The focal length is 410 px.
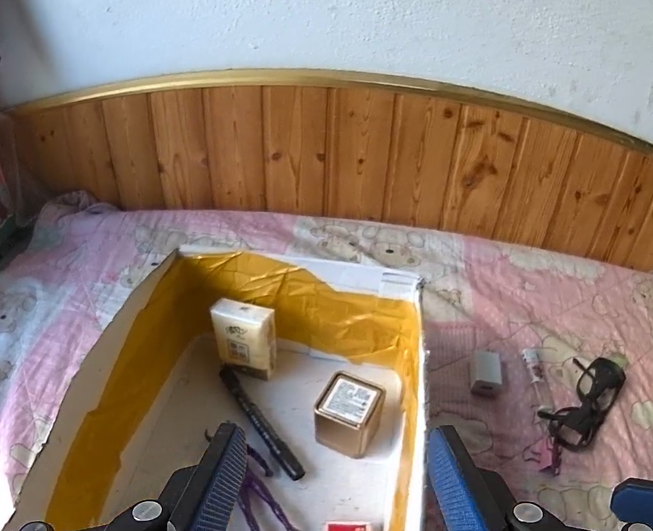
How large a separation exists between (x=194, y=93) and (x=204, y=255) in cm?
31.9

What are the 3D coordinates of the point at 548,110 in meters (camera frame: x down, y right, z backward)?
(-0.232, 0.309, -0.489)

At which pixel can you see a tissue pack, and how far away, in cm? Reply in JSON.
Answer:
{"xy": [244, 337], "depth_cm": 35.3}

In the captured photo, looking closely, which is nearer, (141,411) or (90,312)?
(141,411)

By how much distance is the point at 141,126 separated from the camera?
1.880 feet

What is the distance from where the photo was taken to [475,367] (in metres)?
0.382

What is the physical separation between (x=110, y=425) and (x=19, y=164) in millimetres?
622

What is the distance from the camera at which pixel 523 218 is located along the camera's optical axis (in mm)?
591

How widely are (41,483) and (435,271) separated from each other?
1.637ft

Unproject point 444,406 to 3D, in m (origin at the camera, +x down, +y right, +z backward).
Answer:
(0.133, 0.114, -0.362)

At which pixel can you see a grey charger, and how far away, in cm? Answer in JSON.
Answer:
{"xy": [486, 371], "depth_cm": 37.6}

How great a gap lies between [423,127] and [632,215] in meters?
0.392

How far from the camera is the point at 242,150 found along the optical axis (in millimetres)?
588

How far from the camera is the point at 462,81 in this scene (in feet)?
1.626

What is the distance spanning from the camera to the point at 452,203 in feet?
1.960

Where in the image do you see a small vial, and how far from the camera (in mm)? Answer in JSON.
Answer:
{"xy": [533, 364], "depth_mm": 395}

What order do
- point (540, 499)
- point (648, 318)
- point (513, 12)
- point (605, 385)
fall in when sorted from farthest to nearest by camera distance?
point (648, 318)
point (513, 12)
point (605, 385)
point (540, 499)

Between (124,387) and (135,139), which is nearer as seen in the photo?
(124,387)

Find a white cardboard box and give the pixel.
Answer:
(408,523)

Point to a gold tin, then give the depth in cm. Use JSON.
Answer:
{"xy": [350, 412], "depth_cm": 29.8}

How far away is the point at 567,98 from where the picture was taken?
0.476 meters

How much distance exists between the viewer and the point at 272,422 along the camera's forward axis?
342mm

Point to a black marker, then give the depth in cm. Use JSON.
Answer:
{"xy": [260, 423], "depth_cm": 32.7}
